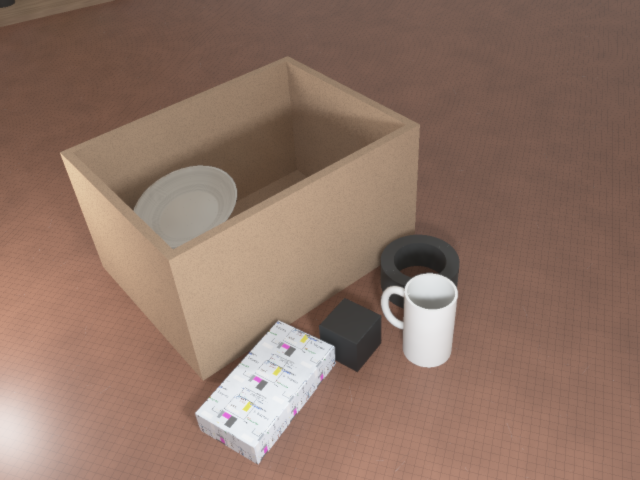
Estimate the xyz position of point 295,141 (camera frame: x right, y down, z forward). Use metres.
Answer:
(-0.044, -0.176, 1.189)

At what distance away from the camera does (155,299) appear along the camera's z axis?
34.87 inches

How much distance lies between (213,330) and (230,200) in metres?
0.204

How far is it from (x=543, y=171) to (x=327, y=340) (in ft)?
1.832

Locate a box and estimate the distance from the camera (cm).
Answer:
[266, 391], 82.4 cm

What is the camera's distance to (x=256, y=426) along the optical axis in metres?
0.787

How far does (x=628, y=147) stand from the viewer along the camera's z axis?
1231 mm

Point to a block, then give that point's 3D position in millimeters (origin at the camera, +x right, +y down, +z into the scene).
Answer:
(352,333), at (42, 120, 859)

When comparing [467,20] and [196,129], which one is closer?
[196,129]

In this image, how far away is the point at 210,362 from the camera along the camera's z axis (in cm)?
88.1

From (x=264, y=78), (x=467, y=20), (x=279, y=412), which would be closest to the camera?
(x=279, y=412)

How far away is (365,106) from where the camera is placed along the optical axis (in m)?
0.980

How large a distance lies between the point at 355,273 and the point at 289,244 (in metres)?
0.169

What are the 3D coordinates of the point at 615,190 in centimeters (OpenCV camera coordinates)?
(50.4, -8.4, 113.9)

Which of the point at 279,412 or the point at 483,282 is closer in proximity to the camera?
the point at 279,412

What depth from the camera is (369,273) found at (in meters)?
1.023

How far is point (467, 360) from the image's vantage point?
35.00 inches

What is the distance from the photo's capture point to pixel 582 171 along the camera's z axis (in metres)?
1.185

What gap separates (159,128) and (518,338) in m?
0.598
